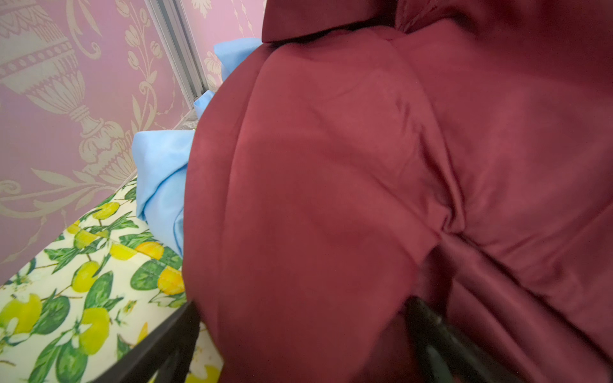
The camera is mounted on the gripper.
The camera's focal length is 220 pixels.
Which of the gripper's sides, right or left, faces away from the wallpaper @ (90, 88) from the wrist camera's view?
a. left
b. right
b

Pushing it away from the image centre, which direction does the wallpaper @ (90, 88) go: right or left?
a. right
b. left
b

